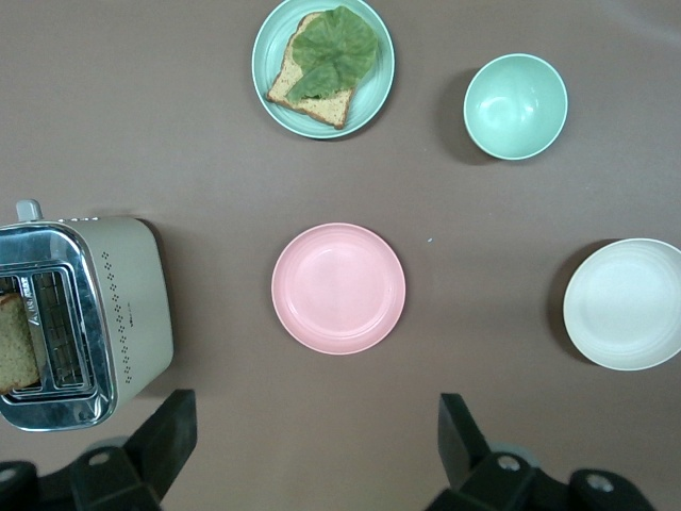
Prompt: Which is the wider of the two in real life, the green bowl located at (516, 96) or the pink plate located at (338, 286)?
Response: The pink plate.

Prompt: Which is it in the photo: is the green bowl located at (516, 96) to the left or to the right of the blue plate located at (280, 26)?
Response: Right.

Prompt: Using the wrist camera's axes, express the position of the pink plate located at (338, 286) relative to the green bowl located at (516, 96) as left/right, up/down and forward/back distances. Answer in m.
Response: Left 0.247 m; down 0.268 m; forward 0.065 m.

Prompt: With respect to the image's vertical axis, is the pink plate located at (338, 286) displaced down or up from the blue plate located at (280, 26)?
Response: Down.

